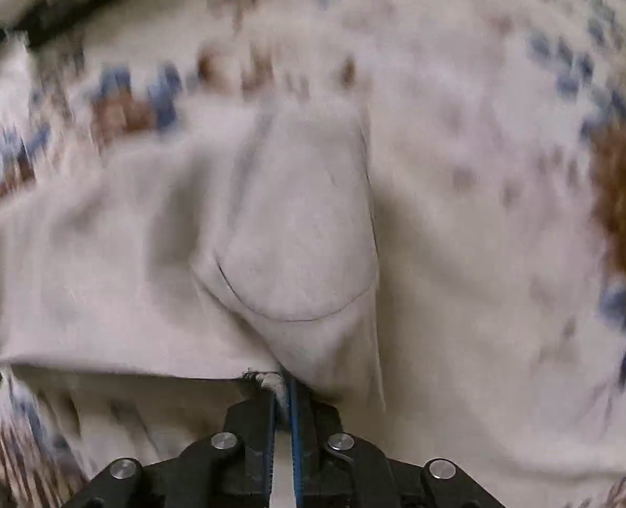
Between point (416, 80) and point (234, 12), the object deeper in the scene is point (234, 12).
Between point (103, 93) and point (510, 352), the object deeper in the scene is point (103, 93).
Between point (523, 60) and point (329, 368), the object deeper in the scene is point (523, 60).
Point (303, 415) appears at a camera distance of 0.083 metres.
